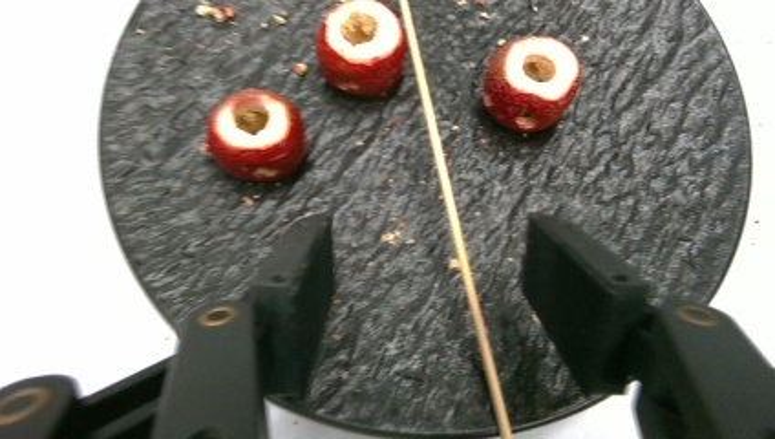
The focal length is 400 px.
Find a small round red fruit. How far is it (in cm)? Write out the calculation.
Position in the image: (256, 139)
Edge pixels: (207, 134), (304, 134)
Size in pixels = 304 − 207 = 97 px
Physical size ≈ 2.8 cm
Depth = focal length × physical size / size in pixels = 400 × 2.8 / 97 = 11.5 cm
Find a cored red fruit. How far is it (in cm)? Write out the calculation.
Position in the image: (362, 39)
Edge pixels: (317, 48), (406, 48)
Size in pixels = 406 − 317 = 89 px
Physical size ≈ 2.9 cm
Depth = focal length × physical size / size in pixels = 400 × 2.9 / 89 = 13.0 cm
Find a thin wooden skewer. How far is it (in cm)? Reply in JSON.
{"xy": [490, 372], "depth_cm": 10.6}
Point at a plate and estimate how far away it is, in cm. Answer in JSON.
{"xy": [636, 171], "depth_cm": 13.2}
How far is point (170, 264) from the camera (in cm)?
11.3
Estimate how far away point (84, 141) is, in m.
0.15
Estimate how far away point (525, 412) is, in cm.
10.2
